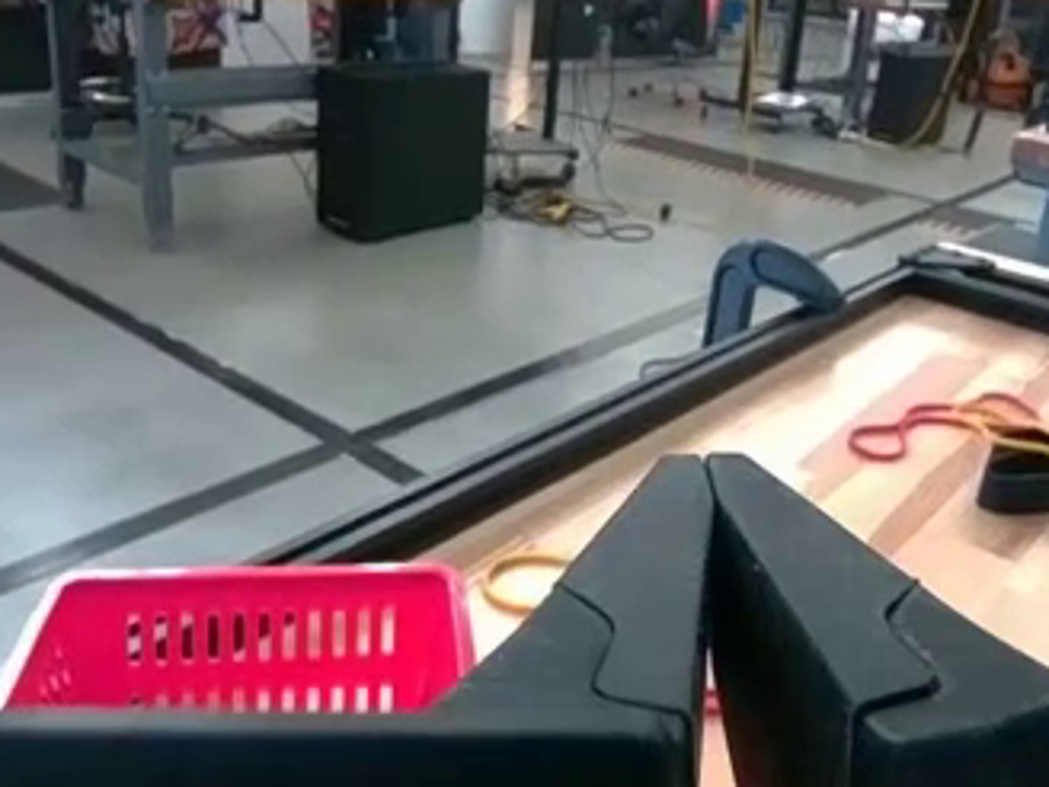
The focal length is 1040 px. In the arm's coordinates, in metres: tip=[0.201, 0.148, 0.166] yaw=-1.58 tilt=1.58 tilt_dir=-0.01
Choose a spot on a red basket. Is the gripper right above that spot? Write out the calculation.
Red basket: at (324, 638)
Where the gripper would land: below the image
Gap right in the image ≈ -0.084 m
Gap up in the image ≈ 0.152 m
Image right, in the arm's axes = (cos(yaw), sin(yaw)) = (cos(-1.58), sin(-1.58)) = (-0.009, -1.000)
Image up, in the arm's axes = (-sin(yaw), cos(yaw)) = (1.000, -0.009)
Move = gap right × image right + gap up × image up = -0.084 × (-0.009, -1.000) + 0.152 × (1.000, -0.009) = (0.153, 0.083) m
Goal = tip + move = (0.201, 0.148) + (0.153, 0.083) = (0.354, 0.231) m
Length of the move = √(0.153² + 0.083²) = 0.174 m
Lined up (within 0.02 m)? 0.174 ≥ 0.02, so no
